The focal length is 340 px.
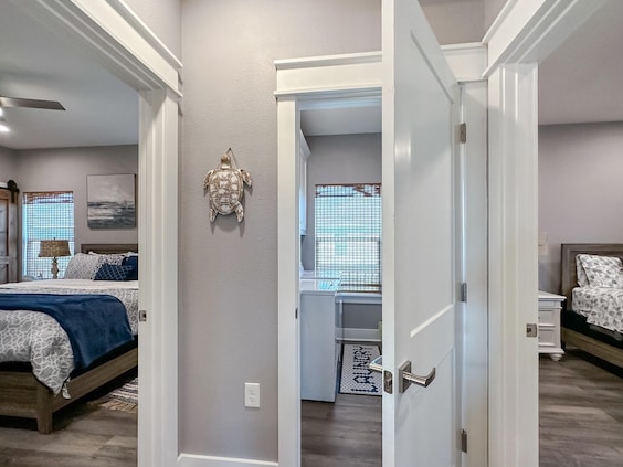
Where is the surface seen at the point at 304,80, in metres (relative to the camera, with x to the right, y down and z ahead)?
(-0.04, -0.75, 1.68)

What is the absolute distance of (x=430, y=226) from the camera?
45.2 inches

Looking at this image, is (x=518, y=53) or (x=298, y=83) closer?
(x=518, y=53)

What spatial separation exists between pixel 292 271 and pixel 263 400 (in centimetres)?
68

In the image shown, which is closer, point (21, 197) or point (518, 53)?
point (518, 53)

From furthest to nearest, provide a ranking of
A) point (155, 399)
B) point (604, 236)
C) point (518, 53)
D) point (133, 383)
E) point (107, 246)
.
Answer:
point (107, 246), point (604, 236), point (133, 383), point (155, 399), point (518, 53)

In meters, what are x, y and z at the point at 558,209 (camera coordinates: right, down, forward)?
(2.96, -0.29, 4.06)

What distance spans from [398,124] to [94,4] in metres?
1.15

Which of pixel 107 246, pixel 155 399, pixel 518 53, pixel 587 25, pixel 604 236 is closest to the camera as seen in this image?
pixel 518 53

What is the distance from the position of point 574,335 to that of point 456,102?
356 centimetres

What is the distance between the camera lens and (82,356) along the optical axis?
239 cm

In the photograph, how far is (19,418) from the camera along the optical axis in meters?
2.38

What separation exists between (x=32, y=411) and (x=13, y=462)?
0.36m

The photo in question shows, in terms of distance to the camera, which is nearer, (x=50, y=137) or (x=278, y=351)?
(x=278, y=351)

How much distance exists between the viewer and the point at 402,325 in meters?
0.87

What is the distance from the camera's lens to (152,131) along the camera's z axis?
1639mm

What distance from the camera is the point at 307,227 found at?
14.5ft

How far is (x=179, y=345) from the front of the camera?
5.76ft

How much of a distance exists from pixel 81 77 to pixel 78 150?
2.53m

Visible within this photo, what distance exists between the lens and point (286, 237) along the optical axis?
1.69 m

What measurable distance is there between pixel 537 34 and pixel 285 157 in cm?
109

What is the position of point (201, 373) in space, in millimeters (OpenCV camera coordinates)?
(-578, 739, 1750)

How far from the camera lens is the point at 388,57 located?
0.86m
